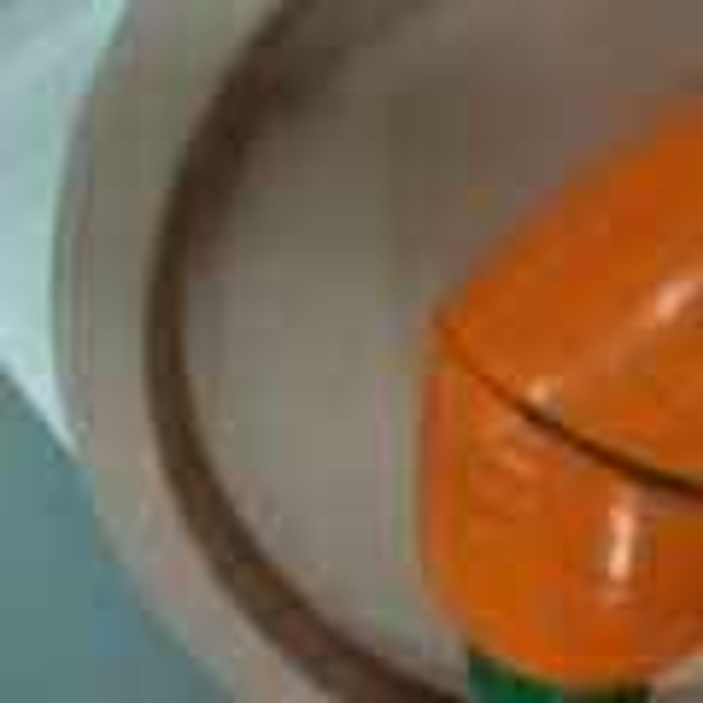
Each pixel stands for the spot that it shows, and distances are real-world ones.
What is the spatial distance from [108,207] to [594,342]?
0.171ft

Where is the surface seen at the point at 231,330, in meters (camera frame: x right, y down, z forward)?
(-0.018, -0.006, 0.108)

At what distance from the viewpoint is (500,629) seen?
0.09 metres

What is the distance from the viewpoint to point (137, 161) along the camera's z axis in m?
0.09

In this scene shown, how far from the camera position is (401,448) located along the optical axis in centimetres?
11.4

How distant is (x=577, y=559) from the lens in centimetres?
8.1

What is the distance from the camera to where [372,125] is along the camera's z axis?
0.317 feet

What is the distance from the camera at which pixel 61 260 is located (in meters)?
0.10

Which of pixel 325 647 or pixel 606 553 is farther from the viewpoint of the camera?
pixel 325 647

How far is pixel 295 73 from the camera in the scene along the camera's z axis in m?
0.09

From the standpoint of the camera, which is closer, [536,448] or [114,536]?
[536,448]

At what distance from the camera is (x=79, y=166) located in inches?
3.60

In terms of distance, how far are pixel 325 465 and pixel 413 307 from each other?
25 millimetres

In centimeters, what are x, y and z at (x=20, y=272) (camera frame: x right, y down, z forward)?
(-4.2, -1.2, 10.5)

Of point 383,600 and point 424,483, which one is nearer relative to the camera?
point 424,483

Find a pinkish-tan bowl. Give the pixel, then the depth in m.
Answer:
(295, 295), 0.106 m

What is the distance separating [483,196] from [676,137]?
28 mm

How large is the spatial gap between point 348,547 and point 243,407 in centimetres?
2.5
